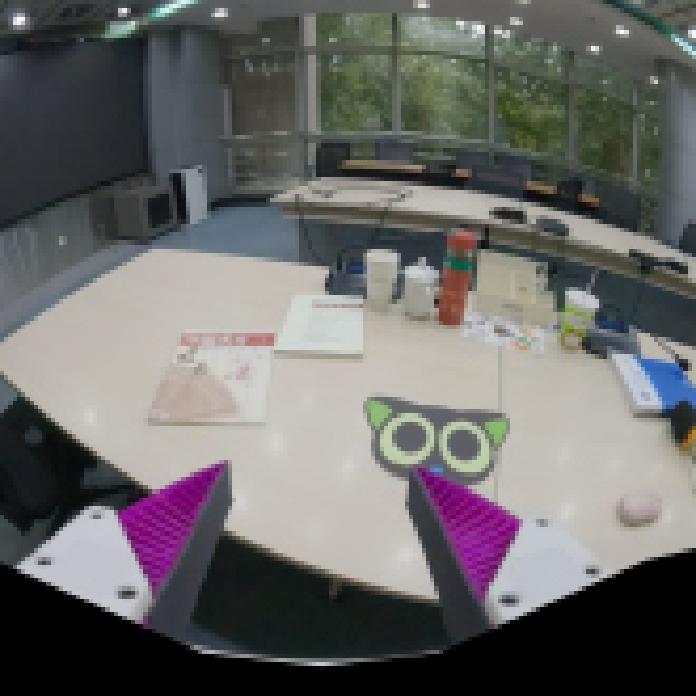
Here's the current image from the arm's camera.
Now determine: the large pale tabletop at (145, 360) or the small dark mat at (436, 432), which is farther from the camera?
the large pale tabletop
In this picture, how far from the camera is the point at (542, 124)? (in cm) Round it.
393 cm
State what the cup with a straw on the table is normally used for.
Holding a drink
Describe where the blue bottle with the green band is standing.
The bottle with the green band is red, not blue, and it stands on the near table just right of the white lidded pot.
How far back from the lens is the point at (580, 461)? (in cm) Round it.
51 cm
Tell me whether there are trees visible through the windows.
Yes, there are.
